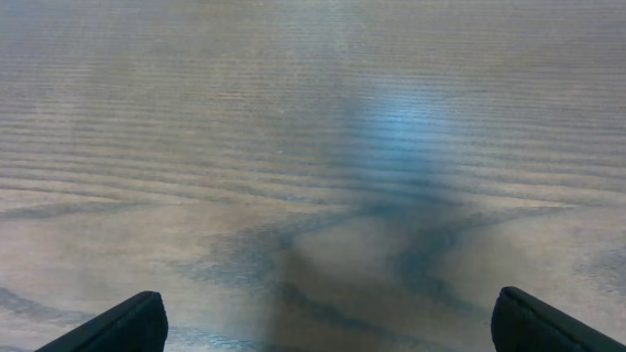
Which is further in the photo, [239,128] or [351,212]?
[239,128]

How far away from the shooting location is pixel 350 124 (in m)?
0.234

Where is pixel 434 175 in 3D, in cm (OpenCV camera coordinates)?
(7.4, 0.0, 21.5)

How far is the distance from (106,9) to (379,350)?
0.323 metres

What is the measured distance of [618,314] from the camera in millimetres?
176

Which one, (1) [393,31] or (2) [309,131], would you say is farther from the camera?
(1) [393,31]

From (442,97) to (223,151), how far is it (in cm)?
15.0

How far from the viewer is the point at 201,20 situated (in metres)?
0.283

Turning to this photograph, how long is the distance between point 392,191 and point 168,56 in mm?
192

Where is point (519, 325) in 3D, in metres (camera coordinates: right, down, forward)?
(0.043, 0.031, 0.072)

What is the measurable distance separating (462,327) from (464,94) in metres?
0.149

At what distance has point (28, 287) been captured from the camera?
200 millimetres

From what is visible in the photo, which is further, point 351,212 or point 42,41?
point 42,41

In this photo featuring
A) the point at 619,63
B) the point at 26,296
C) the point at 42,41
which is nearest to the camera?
the point at 26,296

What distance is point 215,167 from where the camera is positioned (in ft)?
0.742

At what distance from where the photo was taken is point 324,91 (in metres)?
0.247

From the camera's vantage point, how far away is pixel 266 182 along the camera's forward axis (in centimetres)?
22.0

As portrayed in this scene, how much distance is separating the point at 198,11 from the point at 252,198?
171 mm

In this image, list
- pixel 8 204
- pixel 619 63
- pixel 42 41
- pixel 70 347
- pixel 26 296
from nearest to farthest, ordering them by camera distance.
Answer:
pixel 70 347, pixel 26 296, pixel 8 204, pixel 619 63, pixel 42 41

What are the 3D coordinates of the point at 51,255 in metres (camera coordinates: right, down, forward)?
(-0.151, 0.046, 0.207)

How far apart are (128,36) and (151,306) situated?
10.10 inches

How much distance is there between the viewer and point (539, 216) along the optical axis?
0.200 meters

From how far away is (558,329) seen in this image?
68 millimetres
